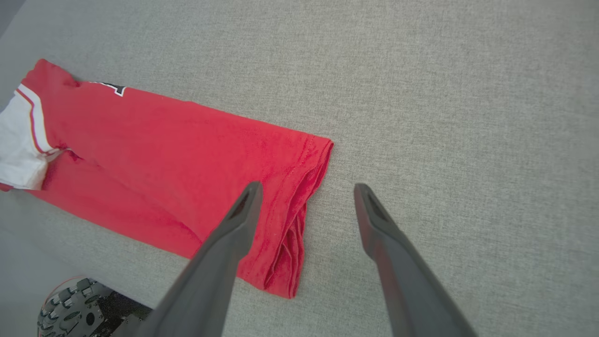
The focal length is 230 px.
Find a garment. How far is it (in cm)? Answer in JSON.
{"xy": [178, 150], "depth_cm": 21.8}
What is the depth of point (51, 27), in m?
0.350
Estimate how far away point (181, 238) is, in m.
0.208
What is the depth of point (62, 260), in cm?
26.3
